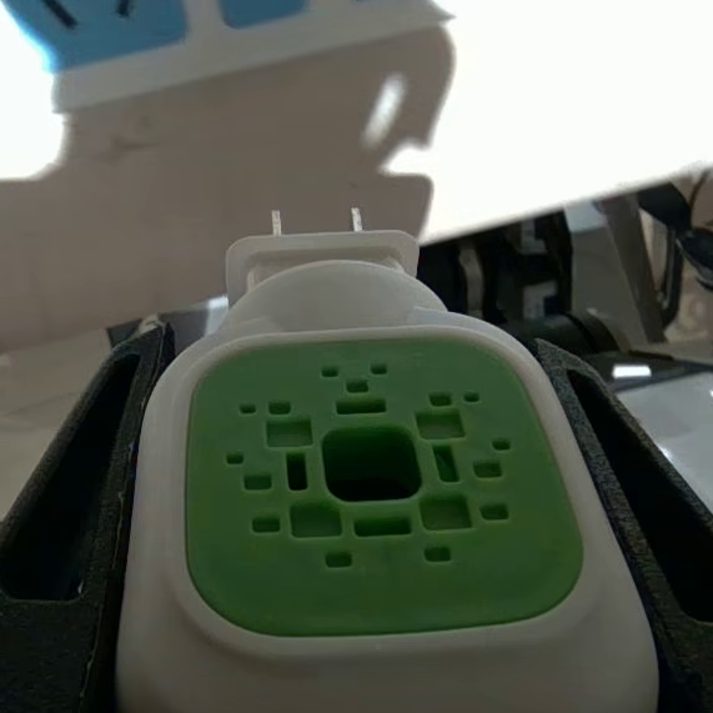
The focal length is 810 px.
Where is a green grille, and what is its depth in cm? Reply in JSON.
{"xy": [381, 521], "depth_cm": 7.5}
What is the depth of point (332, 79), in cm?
20.1
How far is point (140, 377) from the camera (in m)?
0.108
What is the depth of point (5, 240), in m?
0.210
